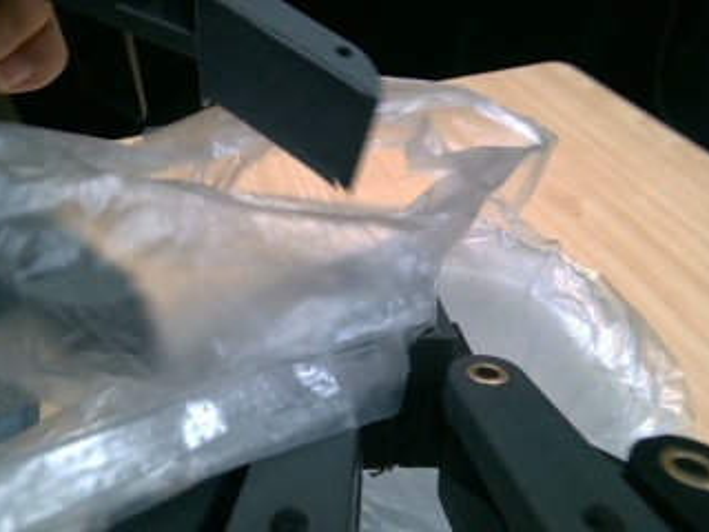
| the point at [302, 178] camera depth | 43.1 cm |
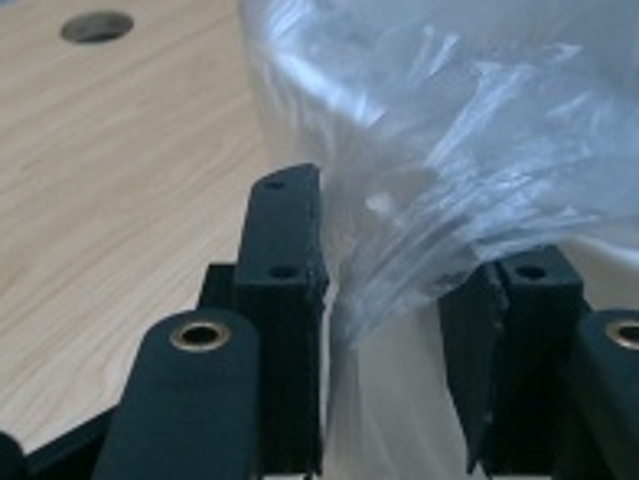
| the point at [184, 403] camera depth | 6.4 cm |
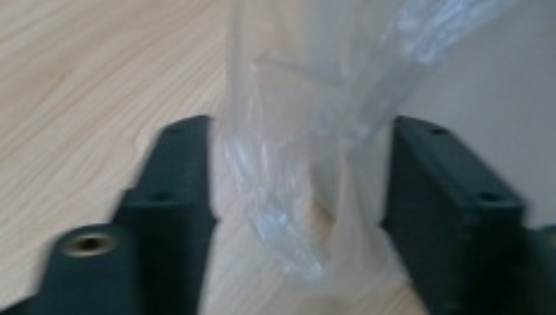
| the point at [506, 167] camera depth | 16.4 cm |
